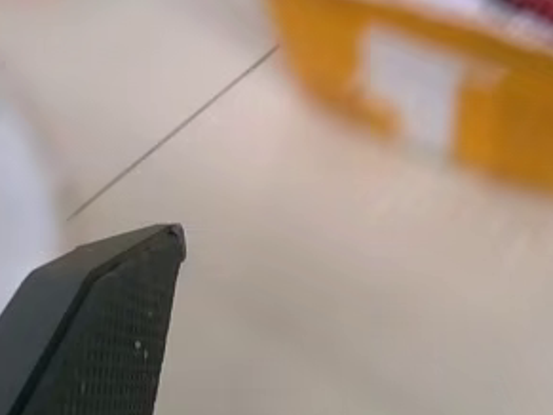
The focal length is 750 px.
**Which is farther from the spot the photo was taken from, pixel (263, 109) or pixel (451, 56)?**
pixel (263, 109)

**Which one is closer up, pixel (133, 149) or pixel (489, 73)?**
pixel (489, 73)

**the depth at pixel (420, 61)?**
approx. 0.280 metres

**Please estimate how far pixel (287, 120) lies from pixel (263, 109).**
approx. 0.015 metres

**How much farther away does pixel (287, 120) sit than pixel (430, 25)?**
approx. 0.098 metres

**What distance is there between pixel (451, 56) and pixel (420, 61)?**
approx. 0.017 metres

**Please give distance of pixel (133, 149) from pixel (489, 73).**
approx. 0.176 metres

